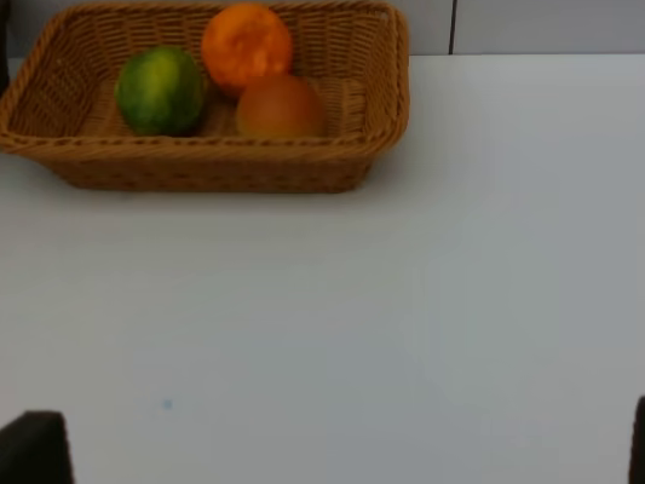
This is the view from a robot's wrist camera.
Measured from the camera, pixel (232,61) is 0.532 m away.
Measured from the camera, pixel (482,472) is 0.363 m away.
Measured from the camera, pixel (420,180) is 0.517 m away.
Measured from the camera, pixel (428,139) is 0.548 m away.
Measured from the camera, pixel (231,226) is 0.498 m away.
